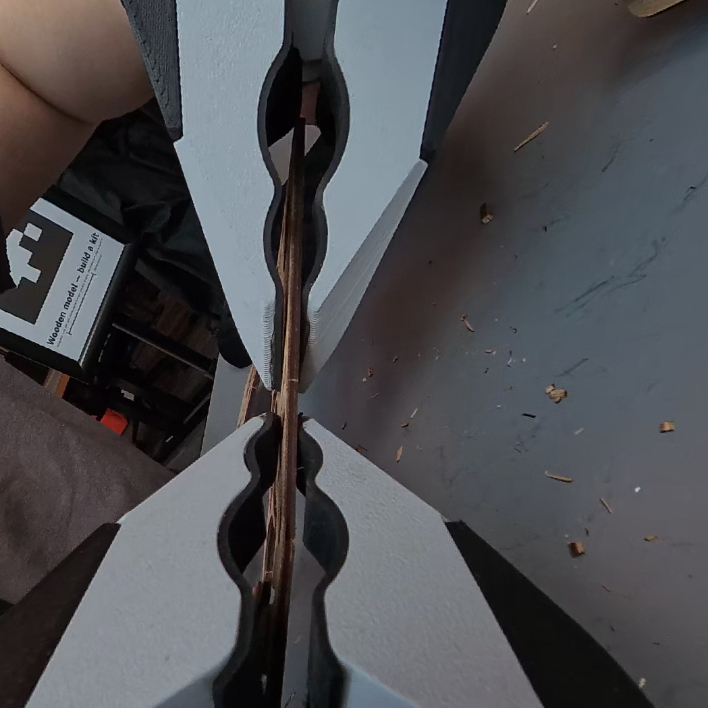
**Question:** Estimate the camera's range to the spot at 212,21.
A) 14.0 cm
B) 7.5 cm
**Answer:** A) 14.0 cm

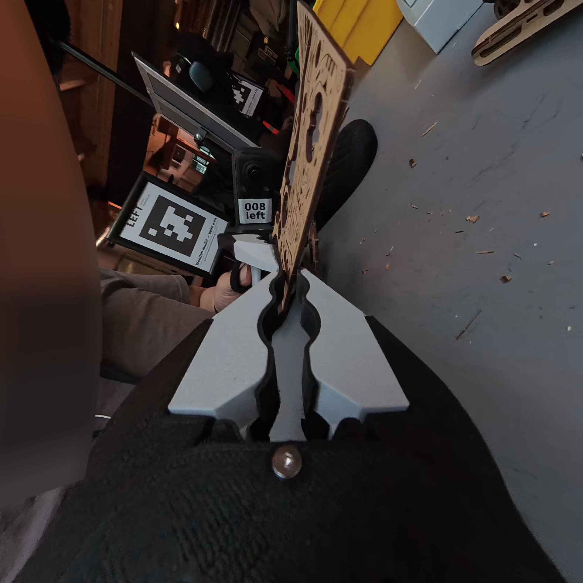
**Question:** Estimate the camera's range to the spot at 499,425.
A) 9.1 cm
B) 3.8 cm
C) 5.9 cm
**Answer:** A) 9.1 cm

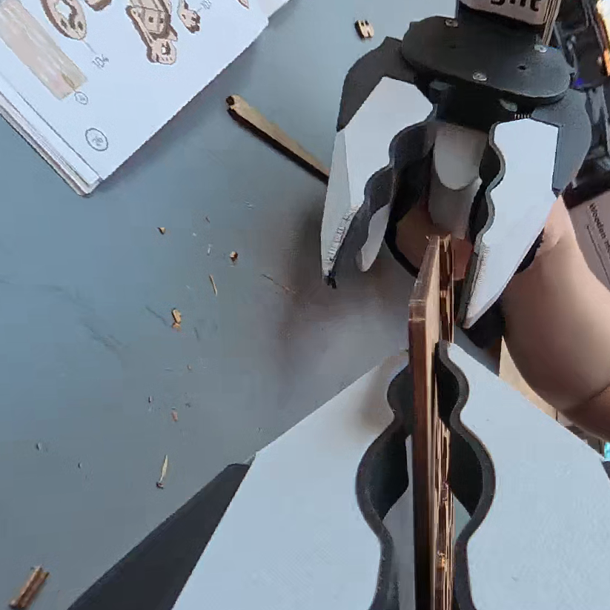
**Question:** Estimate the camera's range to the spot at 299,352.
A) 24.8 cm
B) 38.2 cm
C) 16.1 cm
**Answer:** A) 24.8 cm

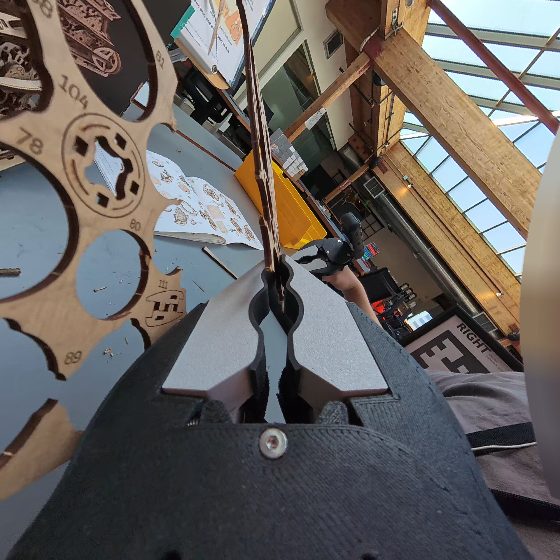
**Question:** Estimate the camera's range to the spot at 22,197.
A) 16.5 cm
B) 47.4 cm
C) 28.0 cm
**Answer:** A) 16.5 cm

